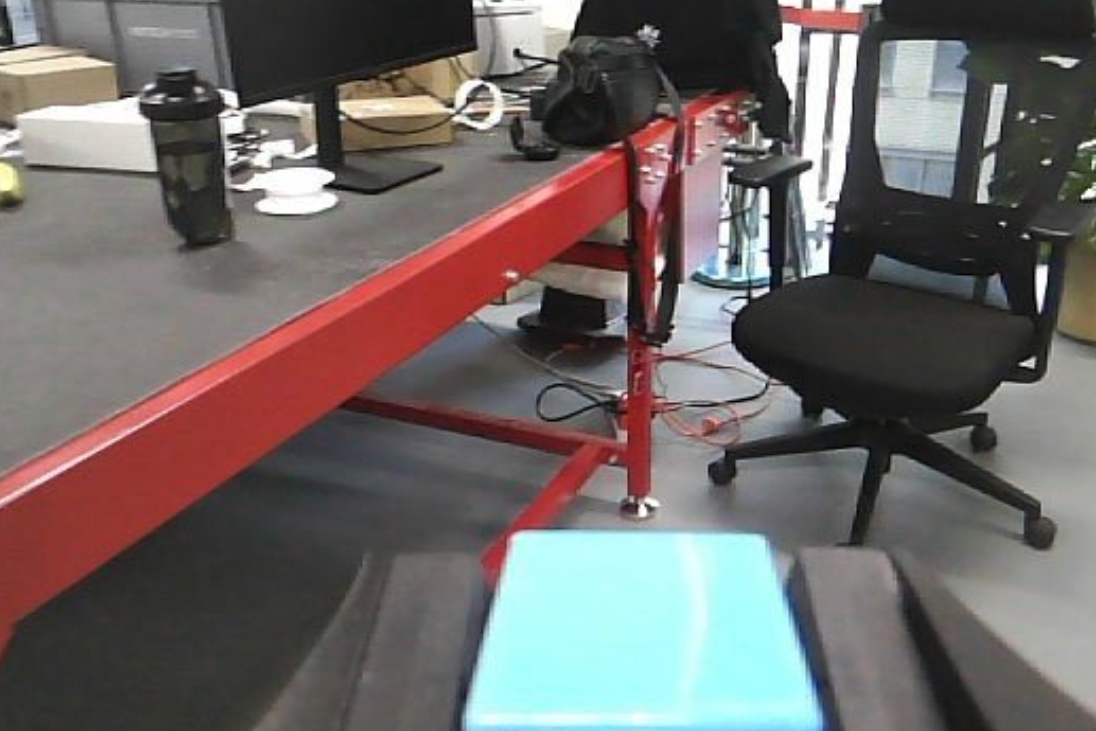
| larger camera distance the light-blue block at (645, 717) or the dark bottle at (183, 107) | the dark bottle |
